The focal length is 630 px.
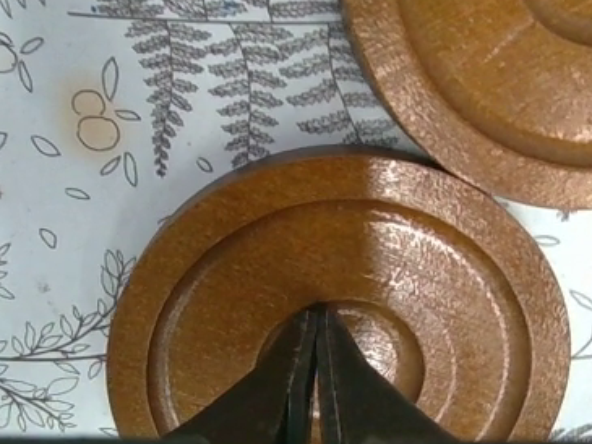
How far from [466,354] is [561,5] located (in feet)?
0.260

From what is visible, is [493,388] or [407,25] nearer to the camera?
[407,25]

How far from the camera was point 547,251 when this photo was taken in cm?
15.1

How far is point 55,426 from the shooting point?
16.2 cm

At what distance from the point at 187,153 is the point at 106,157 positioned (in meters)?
0.018

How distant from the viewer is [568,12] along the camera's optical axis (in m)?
0.125

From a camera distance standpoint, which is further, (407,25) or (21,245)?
(21,245)

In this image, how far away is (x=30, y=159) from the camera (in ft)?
0.459

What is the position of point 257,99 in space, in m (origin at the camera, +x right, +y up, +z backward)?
(-0.008, 0.026, -0.137)

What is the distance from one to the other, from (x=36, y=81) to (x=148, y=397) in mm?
74

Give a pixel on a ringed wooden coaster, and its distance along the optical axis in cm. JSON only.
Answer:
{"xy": [211, 316], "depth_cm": 14.3}

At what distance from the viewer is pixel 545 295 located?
0.140 meters

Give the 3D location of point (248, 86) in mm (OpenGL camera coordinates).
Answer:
(-10, 29, -136)

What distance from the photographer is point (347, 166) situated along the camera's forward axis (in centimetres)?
13.3

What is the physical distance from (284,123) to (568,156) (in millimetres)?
62

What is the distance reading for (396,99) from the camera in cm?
12.7

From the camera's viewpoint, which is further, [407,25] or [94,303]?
[94,303]

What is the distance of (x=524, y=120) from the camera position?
0.428 feet
